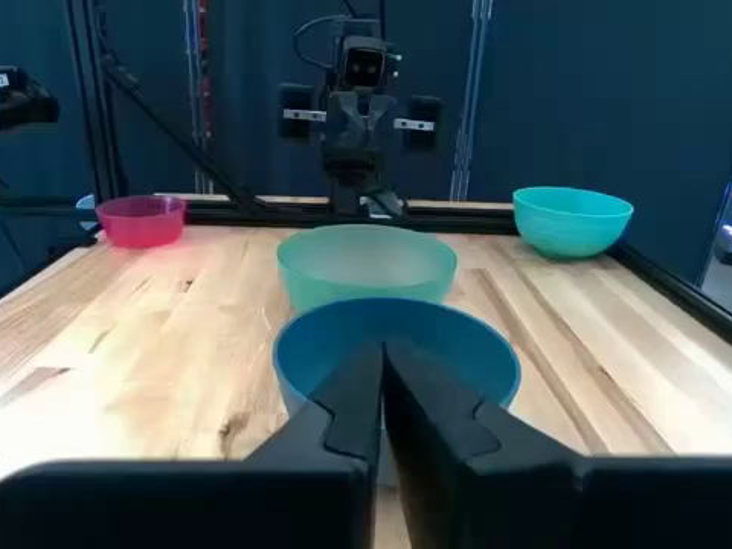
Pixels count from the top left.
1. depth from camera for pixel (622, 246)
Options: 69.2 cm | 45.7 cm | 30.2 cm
69.2 cm
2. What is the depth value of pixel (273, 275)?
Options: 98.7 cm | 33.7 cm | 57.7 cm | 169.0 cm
57.7 cm
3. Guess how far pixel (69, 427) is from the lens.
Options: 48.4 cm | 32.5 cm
32.5 cm
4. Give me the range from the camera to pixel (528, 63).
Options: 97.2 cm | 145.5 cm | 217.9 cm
145.5 cm
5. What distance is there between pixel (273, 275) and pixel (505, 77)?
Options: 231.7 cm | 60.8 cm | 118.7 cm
118.7 cm
